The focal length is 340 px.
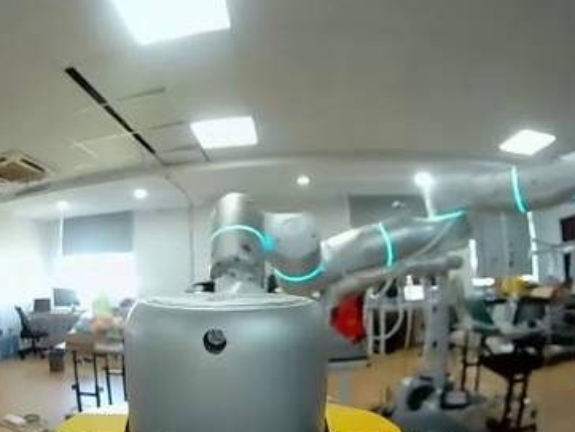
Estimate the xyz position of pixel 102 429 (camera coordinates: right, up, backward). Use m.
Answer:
(-0.049, -0.057, -0.068)

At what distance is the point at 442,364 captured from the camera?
6.529 feet

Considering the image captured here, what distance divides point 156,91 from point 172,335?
9.150ft

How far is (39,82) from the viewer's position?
1.882 m

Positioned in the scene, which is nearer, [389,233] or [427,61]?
[389,233]

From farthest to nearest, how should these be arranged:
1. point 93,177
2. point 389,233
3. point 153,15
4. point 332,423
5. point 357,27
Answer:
point 93,177 > point 357,27 > point 153,15 > point 389,233 > point 332,423

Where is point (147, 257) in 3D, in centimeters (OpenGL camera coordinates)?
(-205.3, -58.6, -463.3)

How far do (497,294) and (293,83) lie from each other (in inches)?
152.05

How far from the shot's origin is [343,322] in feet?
12.701

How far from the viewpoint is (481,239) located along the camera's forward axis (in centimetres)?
456.4

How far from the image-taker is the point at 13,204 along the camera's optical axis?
3823 millimetres

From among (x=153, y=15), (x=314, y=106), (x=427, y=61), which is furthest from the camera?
(x=314, y=106)

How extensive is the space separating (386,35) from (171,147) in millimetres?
2527

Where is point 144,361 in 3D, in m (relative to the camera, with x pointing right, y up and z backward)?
(-0.031, -0.032, -0.065)

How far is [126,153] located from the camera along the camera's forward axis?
3495 mm

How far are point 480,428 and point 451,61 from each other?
101.26 inches

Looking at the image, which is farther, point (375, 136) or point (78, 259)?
point (78, 259)

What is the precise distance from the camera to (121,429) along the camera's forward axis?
7.0cm

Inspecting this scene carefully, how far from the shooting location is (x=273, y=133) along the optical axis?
11.430 feet

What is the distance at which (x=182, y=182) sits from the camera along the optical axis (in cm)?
428.1

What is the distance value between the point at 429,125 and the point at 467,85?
2.658 ft

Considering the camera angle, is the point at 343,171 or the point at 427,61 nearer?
the point at 427,61

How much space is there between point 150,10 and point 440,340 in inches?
105.61
